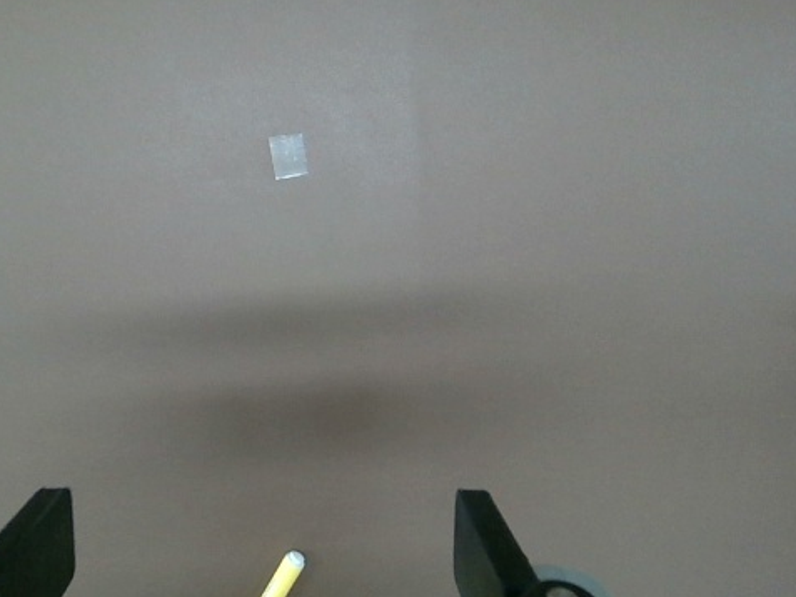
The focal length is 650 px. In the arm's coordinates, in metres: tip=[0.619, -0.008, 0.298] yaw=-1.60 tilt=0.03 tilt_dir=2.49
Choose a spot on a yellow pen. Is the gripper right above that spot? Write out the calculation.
Yellow pen: pixel (291, 567)
Where the gripper would land: (298, 298)
Offset right in the image ≈ -0.009 m
Offset up in the image ≈ -0.200 m
Image right, in the arm's axes = (cos(yaw), sin(yaw)) = (cos(-1.60), sin(-1.60)) = (-0.029, -1.000)
Image up, in the arm's axes = (-sin(yaw), cos(yaw)) = (1.000, -0.029)
Move = offset right * image right + offset up * image up = -0.009 * (-0.029, -1.000) + (-0.200) * (1.000, -0.029) = (-0.200, 0.015) m
New position = tip + move = (0.619, -0.008) + (-0.200, 0.015) = (0.419, 0.007) m
Length of the move = sqrt((-0.200)^2 + 0.015^2) = 0.201 m
Lined up (within 0.02 m)? 0.201 >= 0.02, so no
